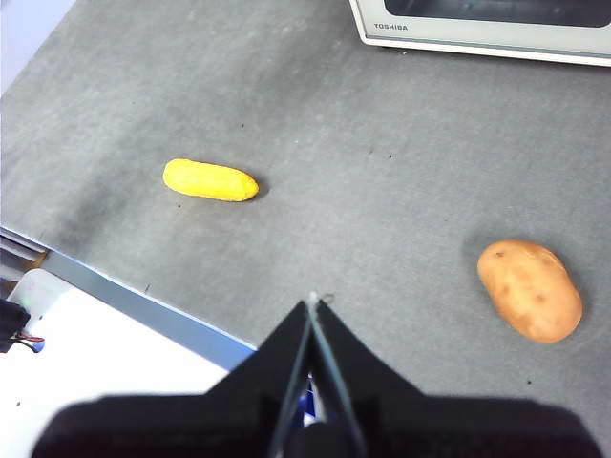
Comparing the corn cob seen at 211,180 with the brown potato seen at 530,289, the nearer to the camera is the brown potato.
Pixel 369,250 appears at a camera distance of 45cm.
Looking through the camera, pixel 222,89 is about 63cm away.
The distance from the brown potato seen at 530,289 to the corn cob seen at 211,180 is 36cm.
